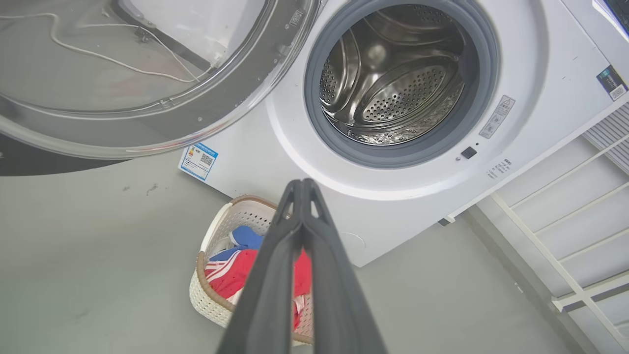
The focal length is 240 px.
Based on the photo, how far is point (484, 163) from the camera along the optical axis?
1.593 feet

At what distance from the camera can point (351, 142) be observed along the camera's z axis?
538mm

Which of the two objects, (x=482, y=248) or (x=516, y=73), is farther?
(x=482, y=248)

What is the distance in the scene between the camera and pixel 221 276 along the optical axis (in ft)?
1.426

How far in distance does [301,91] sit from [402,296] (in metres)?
0.751

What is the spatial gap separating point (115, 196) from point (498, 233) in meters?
2.236

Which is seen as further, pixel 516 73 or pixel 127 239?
pixel 127 239

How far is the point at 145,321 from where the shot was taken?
413 mm

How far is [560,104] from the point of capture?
394mm

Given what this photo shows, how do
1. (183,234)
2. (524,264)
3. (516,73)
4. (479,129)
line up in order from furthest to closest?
(524,264) → (183,234) → (479,129) → (516,73)

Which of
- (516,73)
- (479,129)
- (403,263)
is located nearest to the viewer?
(516,73)

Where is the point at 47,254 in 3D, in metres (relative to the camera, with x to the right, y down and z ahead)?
(-0.462, 0.148, 0.395)

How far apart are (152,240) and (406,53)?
33.32 inches

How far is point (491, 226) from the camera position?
5.662 ft

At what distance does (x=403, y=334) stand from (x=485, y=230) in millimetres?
1317

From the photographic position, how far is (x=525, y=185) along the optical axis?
1.652 meters

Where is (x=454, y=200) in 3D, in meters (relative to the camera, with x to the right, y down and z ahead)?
(0.327, 0.070, 0.545)

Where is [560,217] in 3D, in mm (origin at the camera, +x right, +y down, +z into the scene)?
(1650, 311, 1514)

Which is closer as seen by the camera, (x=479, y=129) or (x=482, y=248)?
(x=479, y=129)

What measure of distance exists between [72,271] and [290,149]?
17.96 inches

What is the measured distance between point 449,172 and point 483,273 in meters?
1.106

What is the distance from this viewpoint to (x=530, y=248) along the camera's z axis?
5.476 ft

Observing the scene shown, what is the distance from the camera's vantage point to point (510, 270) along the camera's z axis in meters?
1.481
